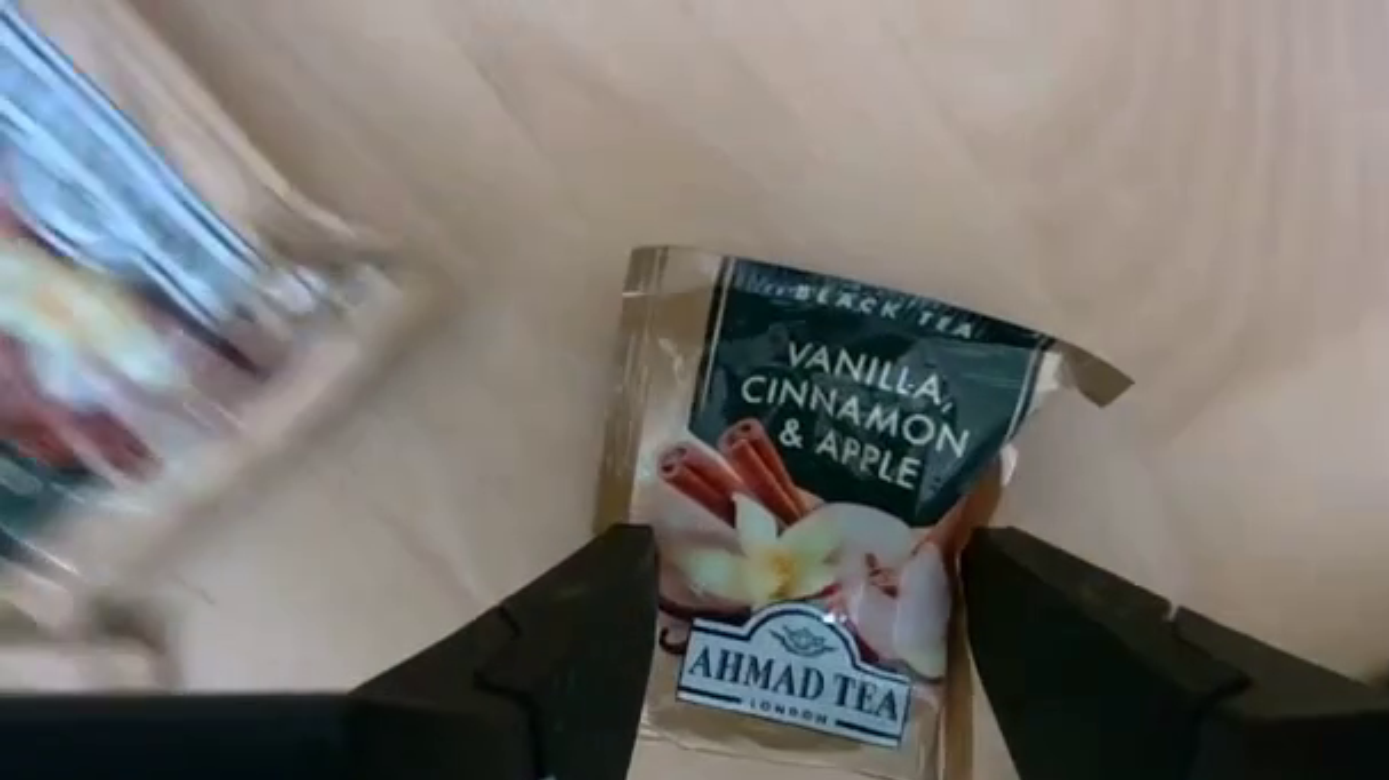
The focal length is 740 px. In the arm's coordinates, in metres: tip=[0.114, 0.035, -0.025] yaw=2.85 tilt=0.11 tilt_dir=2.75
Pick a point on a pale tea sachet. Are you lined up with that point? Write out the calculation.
Pale tea sachet: pixel (836, 470)
Spot straight below the gripper: (810, 543)
Gap right in the picture ≈ 0.001 m
Gap up in the picture ≈ 0.017 m
Picture right, in the arm's axes = (cos(yaw), sin(yaw)) = (cos(2.85), sin(2.85)) = (-0.958, 0.287)
Picture up, in the arm's axes = (-sin(yaw), cos(yaw)) = (-0.287, -0.958)
Move = gap right × picture right + gap up × picture up = 0.001 × (-0.958, 0.287) + 0.017 × (-0.287, -0.958) = (-0.006, -0.016) m
Target = tip + move = (0.114, 0.035) + (-0.006, -0.016) = (0.108, 0.019) m
Length of the move = √((-0.006)² + (-0.016)²) = 0.017 m
Lined up (within 0.02 m)? 0.017 < 0.02, so yes
